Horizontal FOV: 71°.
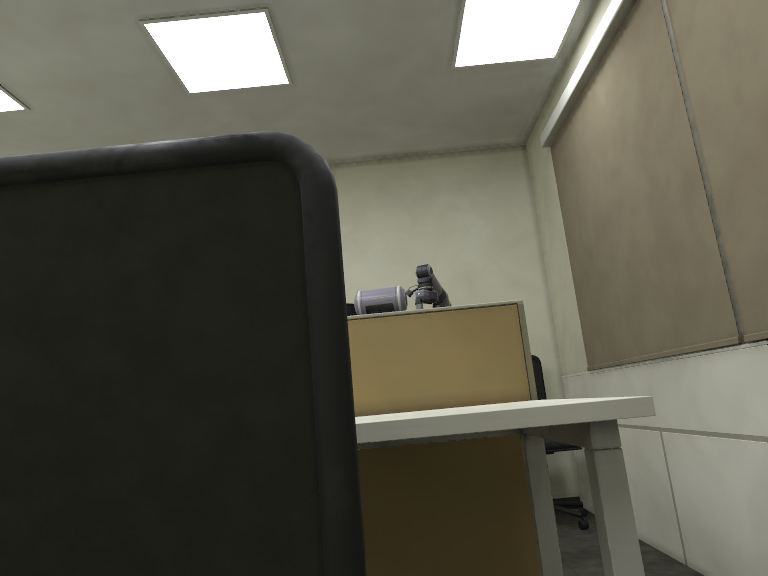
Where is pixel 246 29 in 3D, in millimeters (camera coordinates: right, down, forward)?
(-659, -1239, 2583)

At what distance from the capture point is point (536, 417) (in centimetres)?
68.7

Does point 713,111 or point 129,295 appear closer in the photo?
point 129,295

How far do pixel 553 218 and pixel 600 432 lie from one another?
10.025 feet

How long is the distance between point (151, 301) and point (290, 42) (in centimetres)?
261.4

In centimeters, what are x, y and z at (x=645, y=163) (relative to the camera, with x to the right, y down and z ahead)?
(110.4, -52.6, 227.4)

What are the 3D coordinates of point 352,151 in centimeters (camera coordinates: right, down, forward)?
(-23.0, -99.7, 393.4)

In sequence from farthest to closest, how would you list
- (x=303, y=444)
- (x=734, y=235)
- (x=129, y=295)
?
(x=734, y=235) → (x=129, y=295) → (x=303, y=444)

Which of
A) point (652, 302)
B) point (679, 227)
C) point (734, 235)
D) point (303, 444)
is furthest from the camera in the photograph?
point (652, 302)

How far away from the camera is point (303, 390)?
0.426 meters

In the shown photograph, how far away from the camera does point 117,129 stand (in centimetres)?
336.0

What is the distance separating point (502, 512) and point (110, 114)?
3.136 meters

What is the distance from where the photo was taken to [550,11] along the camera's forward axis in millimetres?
2654

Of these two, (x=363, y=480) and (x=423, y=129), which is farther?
(x=423, y=129)

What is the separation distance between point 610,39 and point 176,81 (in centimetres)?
222.2

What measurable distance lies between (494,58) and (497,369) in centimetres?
226.4

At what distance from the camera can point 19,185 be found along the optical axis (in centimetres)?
47.1

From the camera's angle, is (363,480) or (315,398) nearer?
(315,398)

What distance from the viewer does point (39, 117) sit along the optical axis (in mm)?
3158

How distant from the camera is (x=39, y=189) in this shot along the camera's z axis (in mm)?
469

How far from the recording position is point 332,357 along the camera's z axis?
16.79 inches

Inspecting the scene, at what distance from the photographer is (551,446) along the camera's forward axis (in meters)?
3.076

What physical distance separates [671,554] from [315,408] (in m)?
2.608
